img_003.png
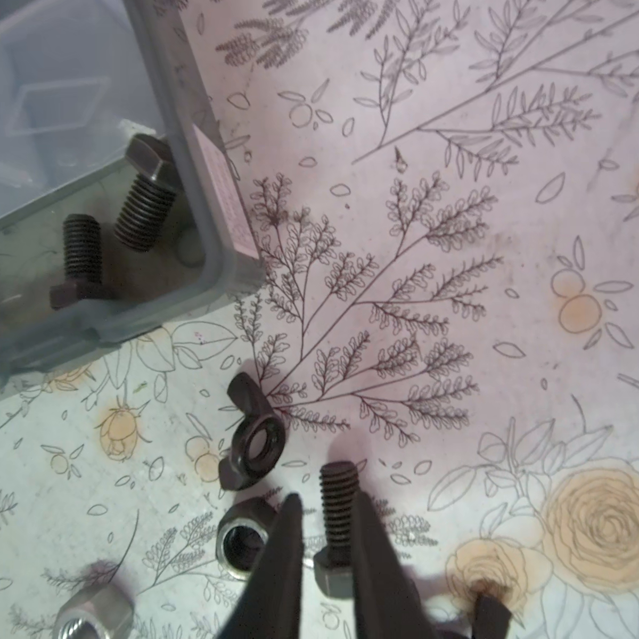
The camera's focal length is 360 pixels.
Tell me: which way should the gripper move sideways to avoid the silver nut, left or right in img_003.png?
right
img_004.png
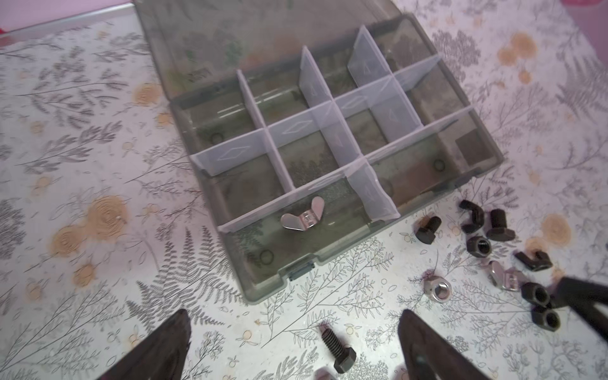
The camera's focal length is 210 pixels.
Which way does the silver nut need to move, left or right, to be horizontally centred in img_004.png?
left
